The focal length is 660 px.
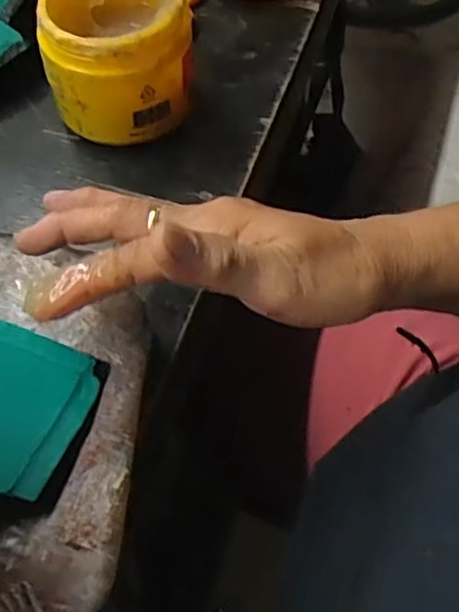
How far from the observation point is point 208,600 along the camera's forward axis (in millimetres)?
937

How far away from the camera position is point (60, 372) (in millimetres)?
312

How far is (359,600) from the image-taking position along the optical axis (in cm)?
31.0

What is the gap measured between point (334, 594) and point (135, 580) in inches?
25.27

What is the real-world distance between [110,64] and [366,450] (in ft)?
0.842

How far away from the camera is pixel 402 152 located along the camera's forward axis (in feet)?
2.596

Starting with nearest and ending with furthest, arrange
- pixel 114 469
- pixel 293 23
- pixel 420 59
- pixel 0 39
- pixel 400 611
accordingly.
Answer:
pixel 400 611 < pixel 114 469 < pixel 0 39 < pixel 293 23 < pixel 420 59

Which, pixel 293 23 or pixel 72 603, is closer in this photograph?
pixel 72 603

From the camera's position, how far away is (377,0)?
1.621m

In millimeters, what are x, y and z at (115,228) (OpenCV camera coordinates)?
(-51, -34, 286)

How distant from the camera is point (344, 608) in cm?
32.1

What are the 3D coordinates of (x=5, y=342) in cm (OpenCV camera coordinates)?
(-10.6, 1.7, 30.5)

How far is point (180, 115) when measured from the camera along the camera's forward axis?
1.352ft

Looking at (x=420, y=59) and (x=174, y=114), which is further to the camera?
(x=420, y=59)

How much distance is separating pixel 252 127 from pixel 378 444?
0.714 ft

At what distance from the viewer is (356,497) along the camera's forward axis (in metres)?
0.360

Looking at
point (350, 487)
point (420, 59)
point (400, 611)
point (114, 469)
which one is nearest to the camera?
point (400, 611)

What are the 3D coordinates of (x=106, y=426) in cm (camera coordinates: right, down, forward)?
(-5.9, 5.7, 31.3)

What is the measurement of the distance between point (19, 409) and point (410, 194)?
0.537 metres

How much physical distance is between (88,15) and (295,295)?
26.7 centimetres

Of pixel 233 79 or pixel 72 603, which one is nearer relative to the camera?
pixel 72 603

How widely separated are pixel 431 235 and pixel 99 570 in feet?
0.647

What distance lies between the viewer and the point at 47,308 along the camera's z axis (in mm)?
265
